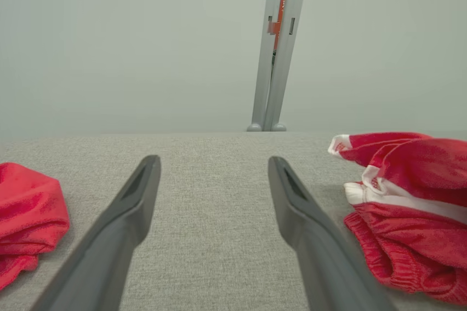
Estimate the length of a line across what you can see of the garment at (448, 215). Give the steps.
Real span ≈ 10.2 cm
Opposite edges: (431, 296), (464, 140)
Span in the image = √((464 − 431)² + (296 − 140)²) = 159 px
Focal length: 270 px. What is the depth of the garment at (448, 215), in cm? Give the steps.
Depth = focal length × real span ÷ span in the image = 270 × 10.2 ÷ 159 = 17.3 cm
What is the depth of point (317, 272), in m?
0.06
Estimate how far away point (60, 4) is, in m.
0.54
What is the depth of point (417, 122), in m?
0.73
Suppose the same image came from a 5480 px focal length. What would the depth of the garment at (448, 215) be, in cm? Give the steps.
Depth = focal length × real span ÷ span in the image = 5480 × 10.2 ÷ 159 = 351.5 cm
